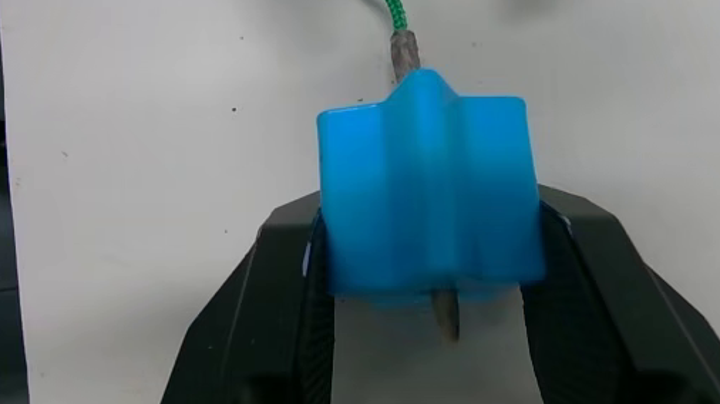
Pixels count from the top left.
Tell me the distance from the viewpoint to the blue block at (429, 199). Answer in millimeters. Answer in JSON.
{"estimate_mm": 73}
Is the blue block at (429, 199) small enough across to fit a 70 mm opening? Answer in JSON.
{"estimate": true}
